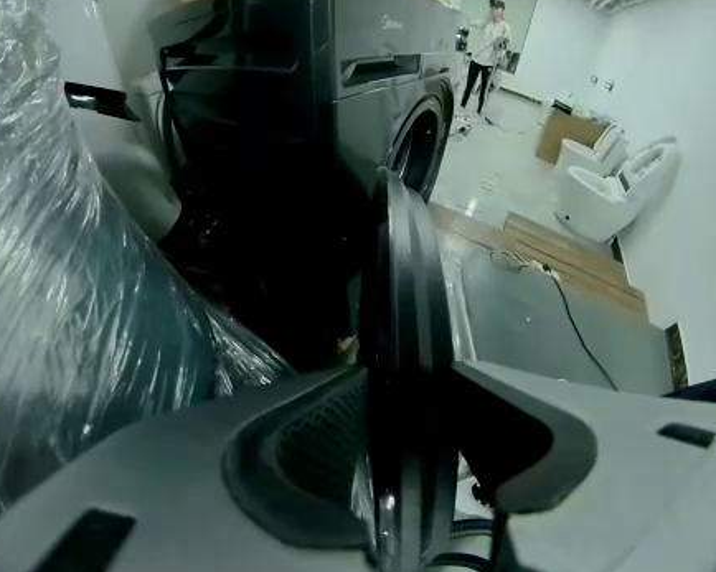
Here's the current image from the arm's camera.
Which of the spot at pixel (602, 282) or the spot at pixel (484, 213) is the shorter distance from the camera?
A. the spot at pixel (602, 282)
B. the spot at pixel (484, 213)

A

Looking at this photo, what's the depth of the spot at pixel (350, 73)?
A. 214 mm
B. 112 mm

A

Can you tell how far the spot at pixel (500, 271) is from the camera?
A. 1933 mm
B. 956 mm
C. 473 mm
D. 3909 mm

B

